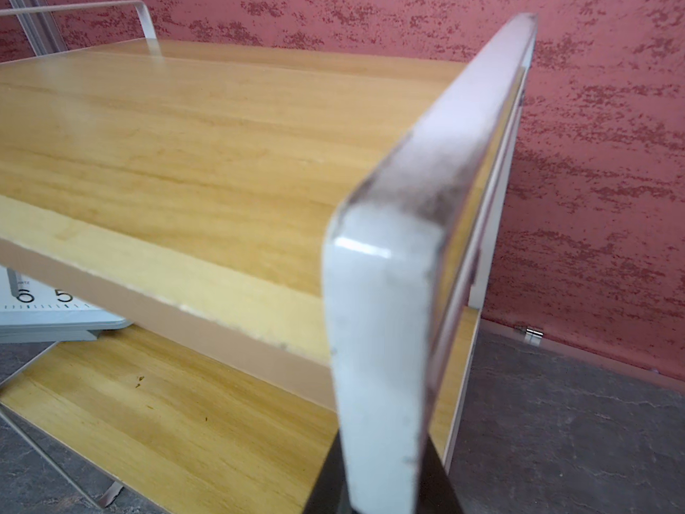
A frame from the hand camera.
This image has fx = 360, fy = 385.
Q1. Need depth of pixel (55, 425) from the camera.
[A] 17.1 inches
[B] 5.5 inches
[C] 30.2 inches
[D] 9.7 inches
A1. D

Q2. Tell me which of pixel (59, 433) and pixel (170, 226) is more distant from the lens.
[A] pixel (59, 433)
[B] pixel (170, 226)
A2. A

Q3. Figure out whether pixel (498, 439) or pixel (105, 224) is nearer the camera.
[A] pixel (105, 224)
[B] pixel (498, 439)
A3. A

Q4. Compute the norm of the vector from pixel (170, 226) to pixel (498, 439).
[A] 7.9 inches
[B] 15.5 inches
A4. B

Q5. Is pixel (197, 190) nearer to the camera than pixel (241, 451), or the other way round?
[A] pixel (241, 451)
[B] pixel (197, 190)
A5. B

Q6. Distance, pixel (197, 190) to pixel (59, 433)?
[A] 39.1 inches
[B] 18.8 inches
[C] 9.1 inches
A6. C

